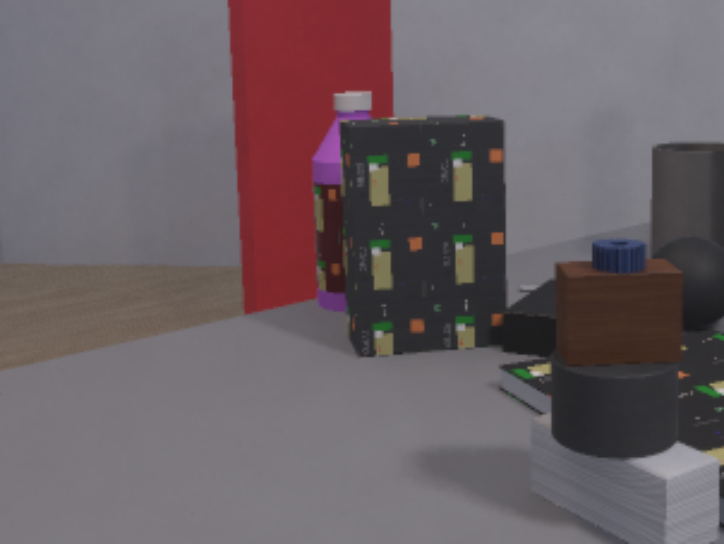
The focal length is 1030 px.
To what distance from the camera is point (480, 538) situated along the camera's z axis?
453 mm

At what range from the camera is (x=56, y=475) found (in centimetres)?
54.0

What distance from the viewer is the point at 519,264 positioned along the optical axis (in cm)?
97.2

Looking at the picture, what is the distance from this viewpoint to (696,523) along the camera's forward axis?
0.429 m

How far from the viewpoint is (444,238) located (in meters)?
0.700

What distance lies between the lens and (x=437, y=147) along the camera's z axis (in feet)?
2.248

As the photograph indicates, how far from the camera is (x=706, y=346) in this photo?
0.653 meters

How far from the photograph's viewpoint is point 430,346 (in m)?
0.715

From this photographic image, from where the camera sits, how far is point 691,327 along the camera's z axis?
73.7 centimetres
